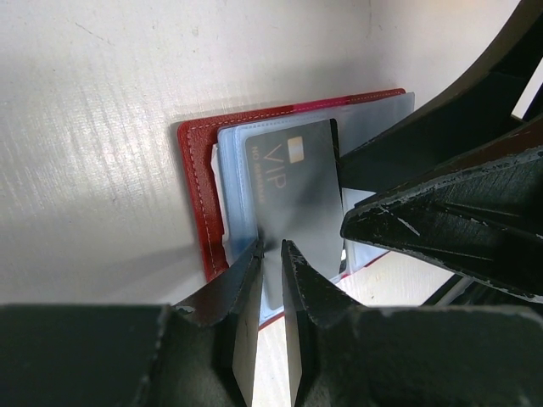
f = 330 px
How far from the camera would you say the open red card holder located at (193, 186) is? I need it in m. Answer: 0.133 m
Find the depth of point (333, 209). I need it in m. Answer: 0.177 m
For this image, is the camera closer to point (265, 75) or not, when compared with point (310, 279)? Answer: No
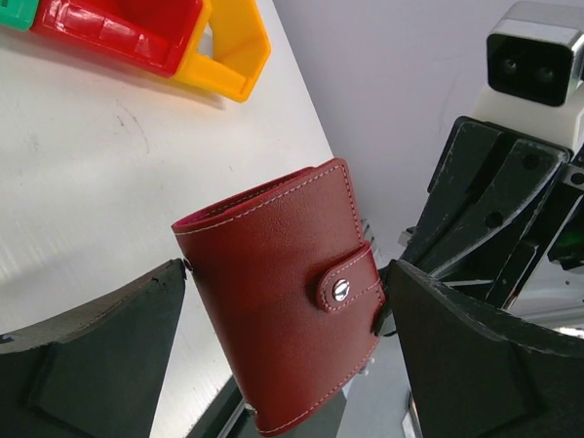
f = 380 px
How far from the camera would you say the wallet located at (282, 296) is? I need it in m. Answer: 0.154 m
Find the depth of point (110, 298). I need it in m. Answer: 0.102 m
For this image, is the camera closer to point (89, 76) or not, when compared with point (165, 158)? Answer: Yes
